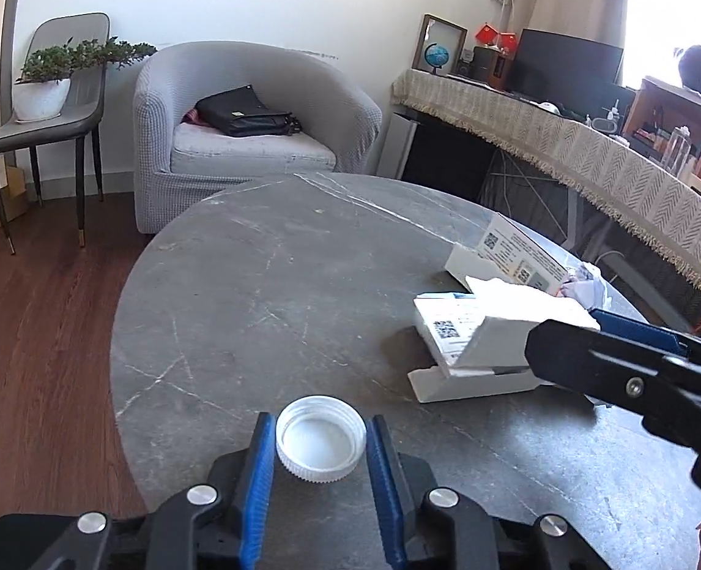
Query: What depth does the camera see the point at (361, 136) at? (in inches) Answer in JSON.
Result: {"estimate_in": 41}
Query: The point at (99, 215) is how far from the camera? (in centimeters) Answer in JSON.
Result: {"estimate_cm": 122}
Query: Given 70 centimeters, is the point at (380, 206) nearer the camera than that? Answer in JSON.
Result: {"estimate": true}
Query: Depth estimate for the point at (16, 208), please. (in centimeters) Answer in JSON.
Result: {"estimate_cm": 107}
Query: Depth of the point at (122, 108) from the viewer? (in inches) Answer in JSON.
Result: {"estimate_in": 47}
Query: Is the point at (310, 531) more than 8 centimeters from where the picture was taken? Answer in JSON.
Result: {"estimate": true}
